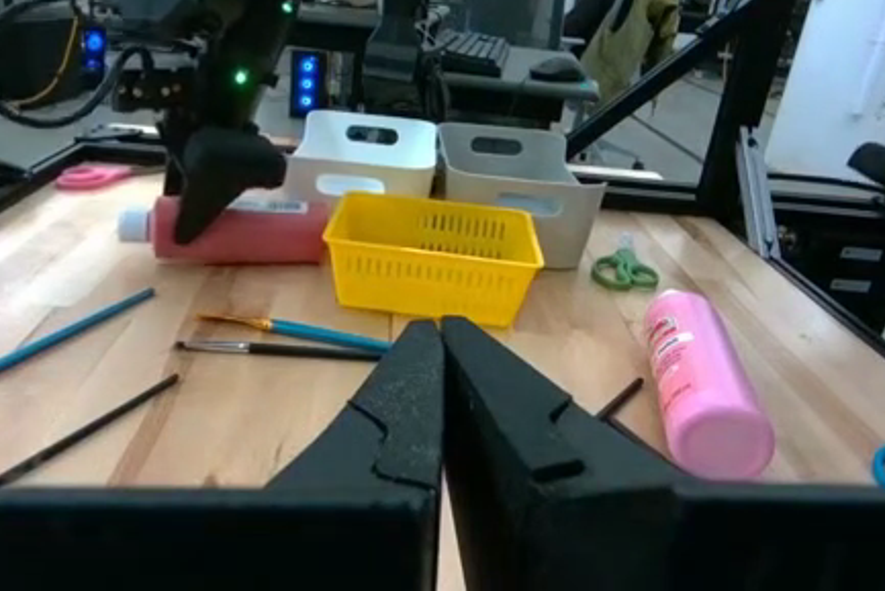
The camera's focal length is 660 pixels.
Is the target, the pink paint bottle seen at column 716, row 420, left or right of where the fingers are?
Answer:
Easy: right.
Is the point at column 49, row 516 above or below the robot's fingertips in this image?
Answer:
The point at column 49, row 516 appears below the robot's fingertips in the image.
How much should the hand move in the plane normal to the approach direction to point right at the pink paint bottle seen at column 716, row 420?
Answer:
Go 6.2in right and 5.6in down.
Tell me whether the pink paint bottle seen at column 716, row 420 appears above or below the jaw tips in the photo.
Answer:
The pink paint bottle seen at column 716, row 420 appears below the jaw tips in the photo.
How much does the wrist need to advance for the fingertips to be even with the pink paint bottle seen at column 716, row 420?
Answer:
6.9in more.
